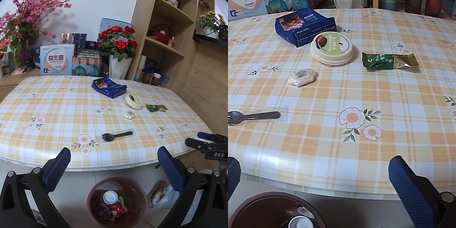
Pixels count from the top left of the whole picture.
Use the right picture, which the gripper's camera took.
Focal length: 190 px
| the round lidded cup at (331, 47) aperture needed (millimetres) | 85 |
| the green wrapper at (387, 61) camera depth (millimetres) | 323 |
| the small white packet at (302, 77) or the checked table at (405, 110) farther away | small white packet |
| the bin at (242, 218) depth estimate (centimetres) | 41 |
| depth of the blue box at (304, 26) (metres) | 0.41 |
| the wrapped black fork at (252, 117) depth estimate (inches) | 12 |
